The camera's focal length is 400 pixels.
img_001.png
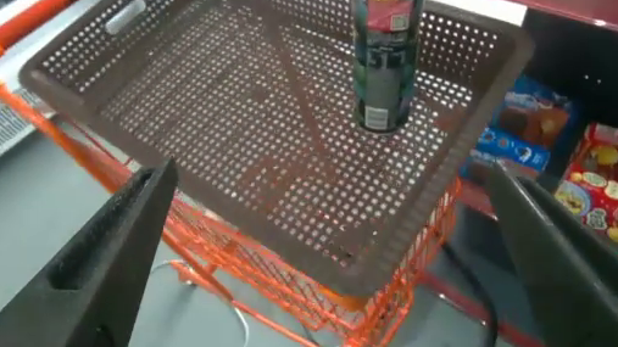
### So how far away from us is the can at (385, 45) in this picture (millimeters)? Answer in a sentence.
The depth at the can at (385, 45) is 381 mm.

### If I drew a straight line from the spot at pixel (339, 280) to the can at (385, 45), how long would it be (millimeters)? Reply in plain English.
Straight-line distance, the spot at pixel (339, 280) to the can at (385, 45): 219 mm.

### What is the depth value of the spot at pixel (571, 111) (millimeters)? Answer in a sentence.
The depth of the spot at pixel (571, 111) is 690 mm.

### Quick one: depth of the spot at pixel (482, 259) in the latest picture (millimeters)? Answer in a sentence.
The depth of the spot at pixel (482, 259) in the latest picture is 1148 mm.

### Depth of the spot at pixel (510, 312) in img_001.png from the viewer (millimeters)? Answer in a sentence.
From the lens, the spot at pixel (510, 312) in img_001.png is about 1090 mm away.

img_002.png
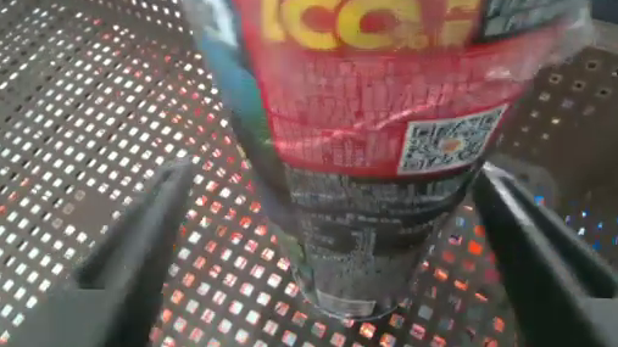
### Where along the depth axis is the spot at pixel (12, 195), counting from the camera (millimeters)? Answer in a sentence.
Relative to the camera, the spot at pixel (12, 195) sits at a depth of 281 mm.

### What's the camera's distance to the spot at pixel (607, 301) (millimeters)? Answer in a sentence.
Relative to the camera, the spot at pixel (607, 301) sits at a depth of 81 mm.

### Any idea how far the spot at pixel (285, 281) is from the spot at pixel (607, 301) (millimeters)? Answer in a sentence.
In the real scene, the spot at pixel (285, 281) and the spot at pixel (607, 301) are separated by 175 mm, point to point.

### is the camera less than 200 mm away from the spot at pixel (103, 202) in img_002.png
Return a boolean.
False

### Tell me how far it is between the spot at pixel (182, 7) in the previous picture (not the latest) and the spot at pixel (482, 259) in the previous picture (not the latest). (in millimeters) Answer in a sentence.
The distance of the spot at pixel (182, 7) in the previous picture (not the latest) from the spot at pixel (482, 259) in the previous picture (not the latest) is about 1001 mm.

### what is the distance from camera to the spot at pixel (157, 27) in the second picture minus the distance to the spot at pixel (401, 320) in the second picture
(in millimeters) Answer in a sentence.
Measured from the camera, the spot at pixel (157, 27) in the second picture sits behind the spot at pixel (401, 320) in the second picture by 102 mm.

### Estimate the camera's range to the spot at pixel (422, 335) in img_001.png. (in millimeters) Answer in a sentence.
The distance between the camera and the spot at pixel (422, 335) in img_001.png comes out to 1134 mm.

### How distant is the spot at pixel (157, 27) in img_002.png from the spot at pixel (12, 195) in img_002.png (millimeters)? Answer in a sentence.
The distance of the spot at pixel (12, 195) in img_002.png from the spot at pixel (157, 27) in img_002.png is about 166 mm.

